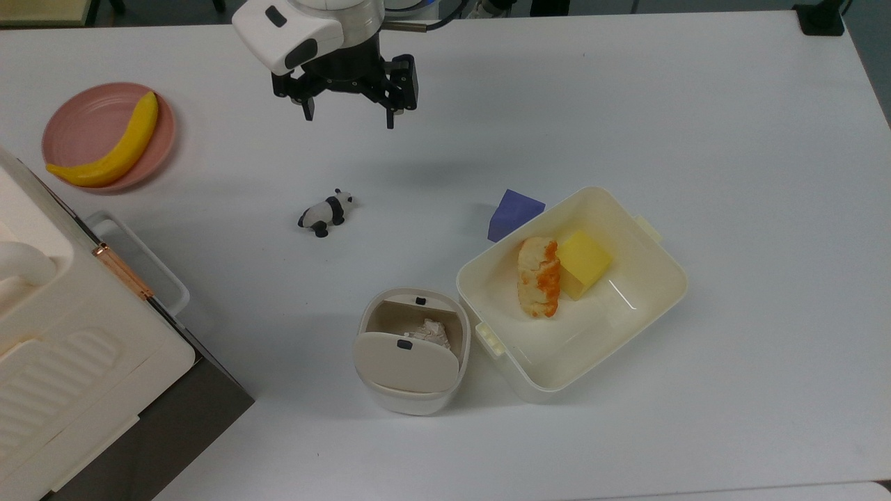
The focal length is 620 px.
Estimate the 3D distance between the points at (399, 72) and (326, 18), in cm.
12.8
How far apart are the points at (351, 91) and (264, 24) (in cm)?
15.0
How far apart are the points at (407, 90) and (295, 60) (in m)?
0.15
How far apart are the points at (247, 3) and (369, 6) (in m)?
0.10
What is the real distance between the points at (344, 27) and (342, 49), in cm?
3.9
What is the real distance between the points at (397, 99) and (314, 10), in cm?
18.0
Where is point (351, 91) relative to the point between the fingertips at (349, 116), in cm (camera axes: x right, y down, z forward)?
1.1, -1.3, -6.4
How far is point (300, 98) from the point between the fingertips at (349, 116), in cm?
6.7
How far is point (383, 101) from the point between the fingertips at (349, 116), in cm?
6.9
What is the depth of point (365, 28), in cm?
53.5
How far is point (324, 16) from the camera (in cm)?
50.5
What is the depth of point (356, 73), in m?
0.59
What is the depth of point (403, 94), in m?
0.65
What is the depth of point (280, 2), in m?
0.51
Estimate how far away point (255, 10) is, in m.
0.52
